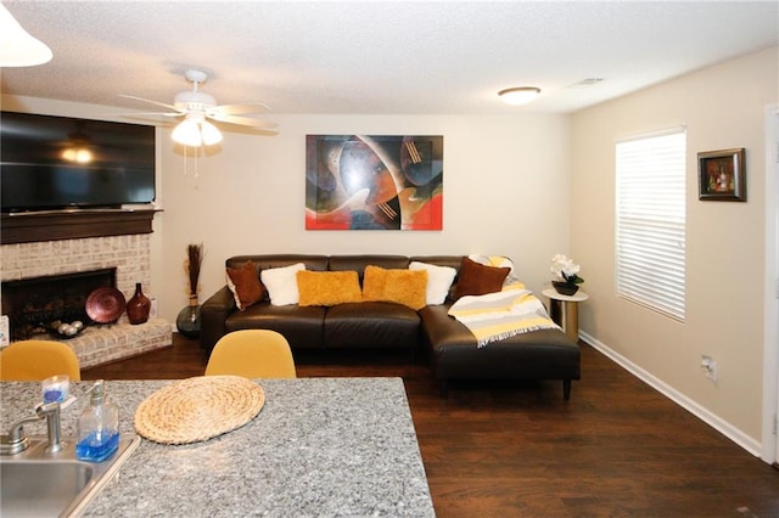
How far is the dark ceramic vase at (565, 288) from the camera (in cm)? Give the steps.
Edges: (551, 284), (579, 288)
Physical size ≈ 27.5 cm
Apparent size = sqrt((579 - 551)^2 + (288 - 284)^2) = 28 px
Focal length ≈ 470 px
Depth = focal length * physical size / apparent size = 470 * 27.5 / 28 = 461.6 cm
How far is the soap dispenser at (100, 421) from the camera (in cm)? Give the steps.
Edges: (102, 380), (96, 462)
Physical size ≈ 22.1 cm
Apparent size = sqrt((102 - 96)^2 + (462 - 380)^2) = 82 px
Depth = focal length * physical size / apparent size = 470 * 22.1 / 82 = 126.7 cm
